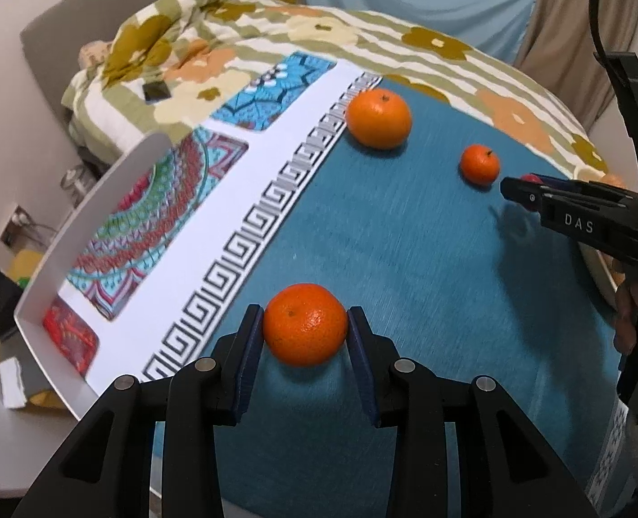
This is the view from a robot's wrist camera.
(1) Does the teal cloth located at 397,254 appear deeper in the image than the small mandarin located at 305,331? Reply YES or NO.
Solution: YES
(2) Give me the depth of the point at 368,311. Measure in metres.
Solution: roughly 0.168 m
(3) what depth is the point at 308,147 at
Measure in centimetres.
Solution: roughly 22.4 cm
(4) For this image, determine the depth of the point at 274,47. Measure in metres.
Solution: roughly 0.676 m
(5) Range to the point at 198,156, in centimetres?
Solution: roughly 21.4 cm
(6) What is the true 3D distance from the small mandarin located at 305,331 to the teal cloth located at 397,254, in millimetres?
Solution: roughly 106 mm
